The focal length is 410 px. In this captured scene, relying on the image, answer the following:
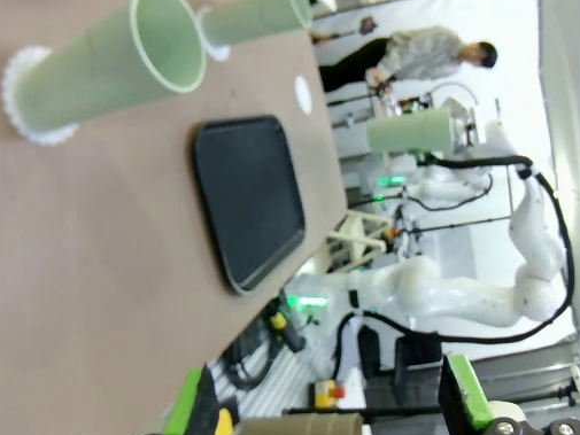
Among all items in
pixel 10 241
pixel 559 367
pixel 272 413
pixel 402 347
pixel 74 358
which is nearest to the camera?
pixel 10 241

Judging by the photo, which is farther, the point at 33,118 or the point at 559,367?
the point at 559,367

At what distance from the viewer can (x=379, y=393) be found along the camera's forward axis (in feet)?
12.01

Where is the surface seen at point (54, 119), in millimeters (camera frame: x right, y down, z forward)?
(-200, -85, 309)

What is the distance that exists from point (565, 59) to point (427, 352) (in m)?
3.04

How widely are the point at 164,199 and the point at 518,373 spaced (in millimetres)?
4644

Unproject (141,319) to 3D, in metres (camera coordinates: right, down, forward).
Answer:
(-0.165, 0.112, 0.432)

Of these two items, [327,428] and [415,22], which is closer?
[327,428]

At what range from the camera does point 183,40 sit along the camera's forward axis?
0.31 metres

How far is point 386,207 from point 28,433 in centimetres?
264.5

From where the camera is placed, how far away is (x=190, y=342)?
50.7cm

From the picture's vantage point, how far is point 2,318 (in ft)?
0.90

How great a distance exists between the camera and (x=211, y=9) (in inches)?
26.00

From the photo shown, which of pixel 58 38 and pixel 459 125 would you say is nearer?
pixel 58 38

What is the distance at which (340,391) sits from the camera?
1.19 m

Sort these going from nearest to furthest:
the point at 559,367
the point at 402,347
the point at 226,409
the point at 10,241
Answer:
the point at 10,241 → the point at 226,409 → the point at 402,347 → the point at 559,367

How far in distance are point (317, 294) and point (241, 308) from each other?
0.54 metres

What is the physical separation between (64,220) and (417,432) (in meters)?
3.87

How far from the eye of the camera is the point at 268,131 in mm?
812

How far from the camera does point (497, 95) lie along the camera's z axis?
2.96 meters

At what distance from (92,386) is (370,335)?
2.87 meters

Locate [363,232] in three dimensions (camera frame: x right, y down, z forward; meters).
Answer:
(0.458, 0.091, 2.562)

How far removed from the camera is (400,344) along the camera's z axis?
10.497 ft
